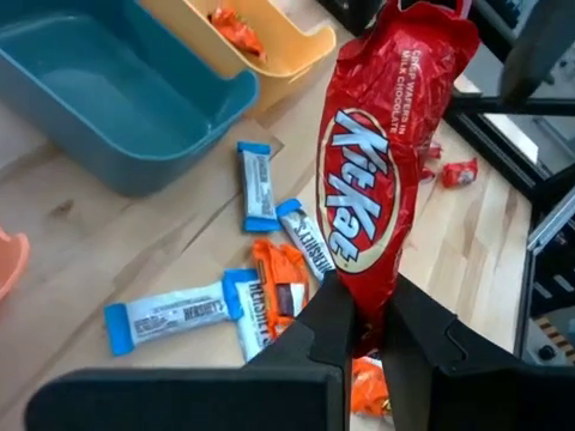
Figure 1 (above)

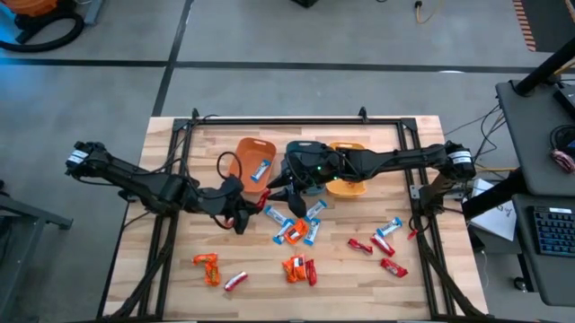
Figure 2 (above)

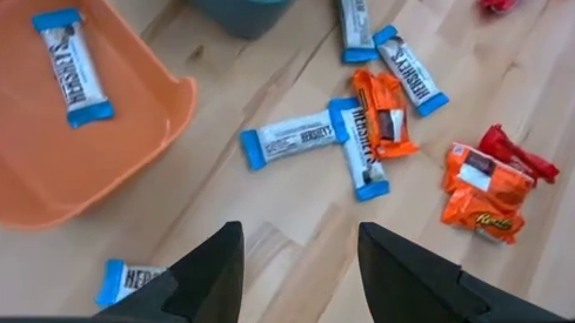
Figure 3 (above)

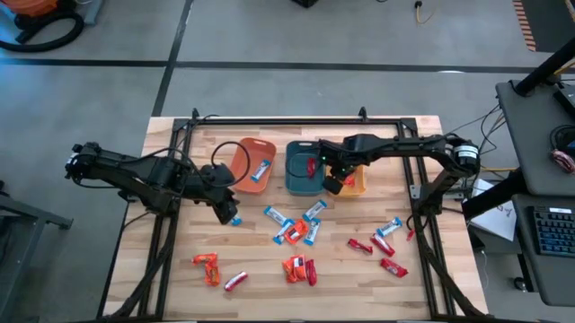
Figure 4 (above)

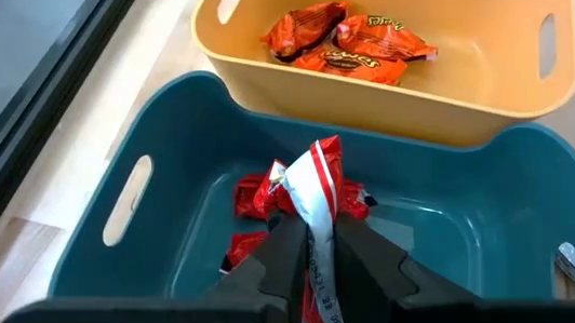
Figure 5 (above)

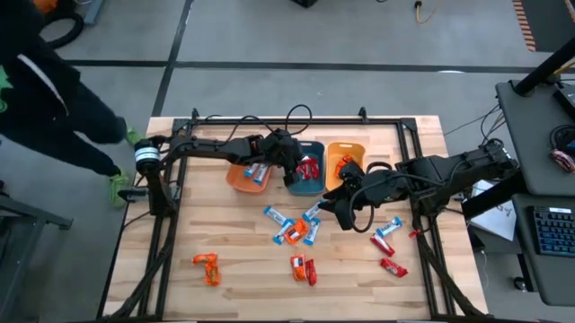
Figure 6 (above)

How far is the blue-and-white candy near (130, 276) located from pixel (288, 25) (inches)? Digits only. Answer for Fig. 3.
10.2
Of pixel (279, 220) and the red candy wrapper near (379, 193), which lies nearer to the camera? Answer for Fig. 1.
red candy wrapper near (379, 193)
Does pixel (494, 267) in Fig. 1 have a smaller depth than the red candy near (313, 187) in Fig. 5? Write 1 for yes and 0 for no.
0
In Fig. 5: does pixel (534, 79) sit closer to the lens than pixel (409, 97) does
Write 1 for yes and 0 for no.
0
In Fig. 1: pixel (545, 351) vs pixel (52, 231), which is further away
pixel (545, 351)
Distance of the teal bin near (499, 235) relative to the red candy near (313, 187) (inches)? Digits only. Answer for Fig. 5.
5.7
